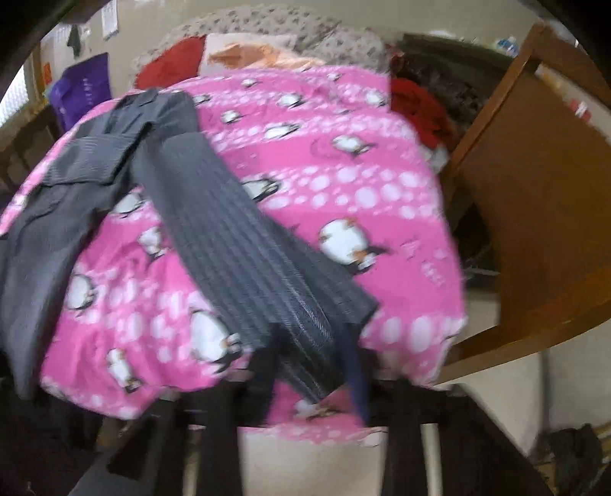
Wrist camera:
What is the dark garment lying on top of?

The dark garment is lying on a pink blanket on the bed.

Can you tell how far the surface at x=373, y=228 is from the camera?

about 16.9 cm

Determine whether the pink penguin-print blanket located at x=344, y=183 is positioned at a distance of less than 30 cm from the camera. Reply YES or NO.

YES

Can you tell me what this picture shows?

It shows a gripper in front of a bed with a pink penguin-patterned cover, a dark striped garment laid out on it, and a brown wooden chair to the right.

how far away is the surface at x=371, y=317 from the camera in this shot

about 14.2 cm

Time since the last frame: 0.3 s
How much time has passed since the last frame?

0.3 s

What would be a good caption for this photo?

A dark striped garment lies spread across a pink penguin-print blanket in a bedroom.

